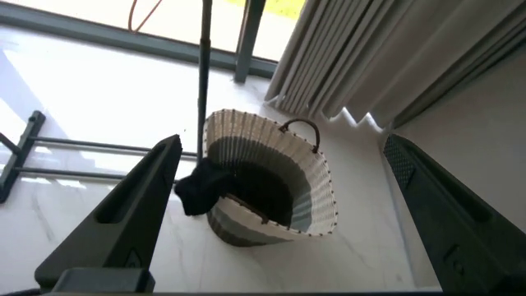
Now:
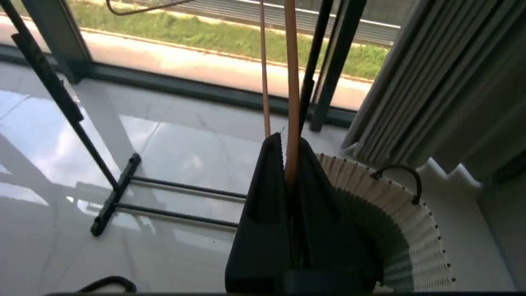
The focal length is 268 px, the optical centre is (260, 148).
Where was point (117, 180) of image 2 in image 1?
[17, 142]
